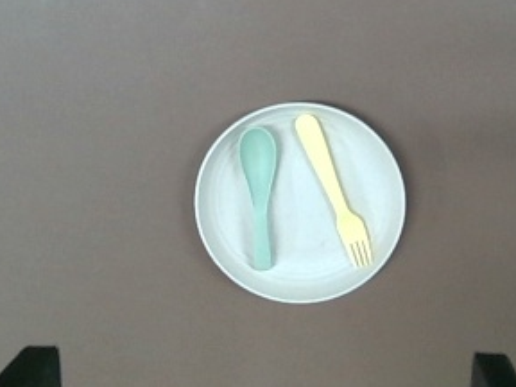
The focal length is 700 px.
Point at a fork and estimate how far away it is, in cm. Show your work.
Pixel: (352, 228)
Endpoints: (303, 115), (367, 265)
Size in the image = √((367 − 303)² + (265 − 115)²) = 163 px
Actual size ≈ 16.2 cm
Distance from the camera = focal length × actual size ÷ size in the image = 700 × 16.2 ÷ 163 = 69.6 cm
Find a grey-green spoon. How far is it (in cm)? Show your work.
Pixel: (257, 147)
Endpoints: (258, 128), (258, 269)
Size in the image = 269 − 128 = 141 px
Actual size ≈ 14.1 cm
Distance from the camera = focal length × actual size ÷ size in the image = 700 × 14.1 ÷ 141 = 70.0 cm
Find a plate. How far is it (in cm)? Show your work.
Pixel: (312, 273)
Endpoints: (194, 202), (404, 202)
Size in the image = 404 − 194 = 210 px
Actual size ≈ 20.1 cm
Distance from the camera = focal length × actual size ÷ size in the image = 700 × 20.1 ÷ 210 = 67.0 cm
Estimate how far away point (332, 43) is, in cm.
64.5
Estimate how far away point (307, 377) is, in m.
0.72
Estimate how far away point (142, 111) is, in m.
0.66
